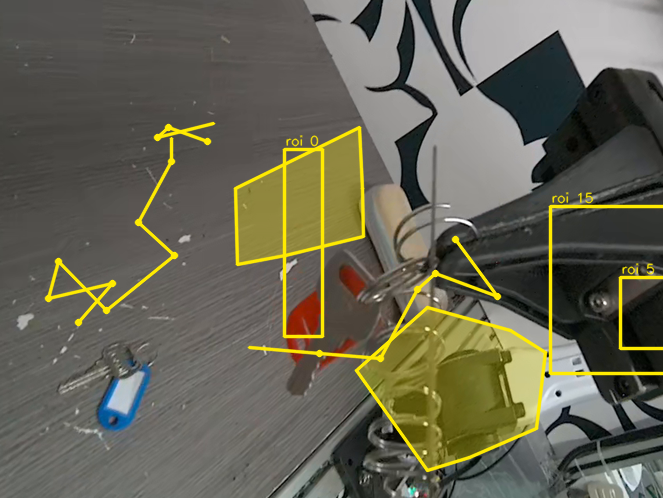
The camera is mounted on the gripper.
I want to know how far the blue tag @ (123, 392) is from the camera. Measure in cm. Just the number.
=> 39
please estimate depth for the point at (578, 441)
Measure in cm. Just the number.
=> 78
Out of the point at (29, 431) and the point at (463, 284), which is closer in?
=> point at (463, 284)
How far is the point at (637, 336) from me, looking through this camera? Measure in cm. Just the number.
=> 17
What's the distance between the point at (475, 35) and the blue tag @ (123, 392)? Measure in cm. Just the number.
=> 61
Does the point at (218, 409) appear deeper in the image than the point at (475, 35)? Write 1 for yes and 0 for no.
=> 0
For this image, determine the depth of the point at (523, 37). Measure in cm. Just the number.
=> 69
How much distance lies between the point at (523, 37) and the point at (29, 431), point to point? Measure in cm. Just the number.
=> 67
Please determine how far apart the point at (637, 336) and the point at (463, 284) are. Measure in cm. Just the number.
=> 7
